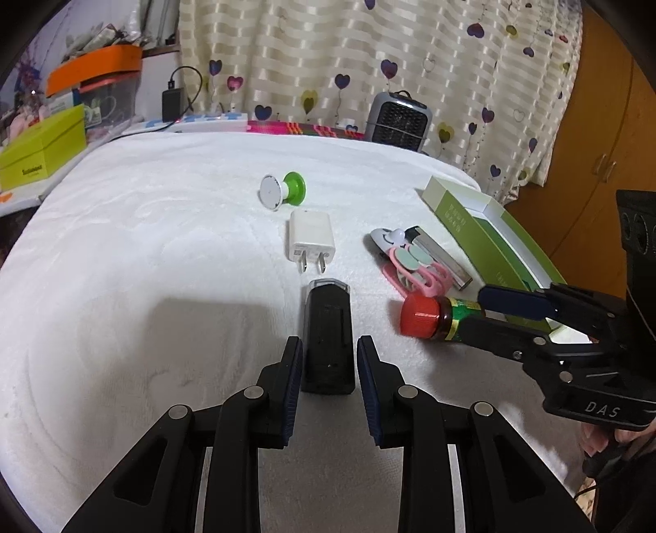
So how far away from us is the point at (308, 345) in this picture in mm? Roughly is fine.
approximately 113 mm
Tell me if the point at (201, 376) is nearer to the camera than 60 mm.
no
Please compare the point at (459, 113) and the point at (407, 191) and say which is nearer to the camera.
the point at (407, 191)
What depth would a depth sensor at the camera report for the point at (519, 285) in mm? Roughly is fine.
approximately 182 mm
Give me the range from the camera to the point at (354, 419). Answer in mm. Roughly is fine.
approximately 116 mm
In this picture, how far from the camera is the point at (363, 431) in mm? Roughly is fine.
approximately 113 mm
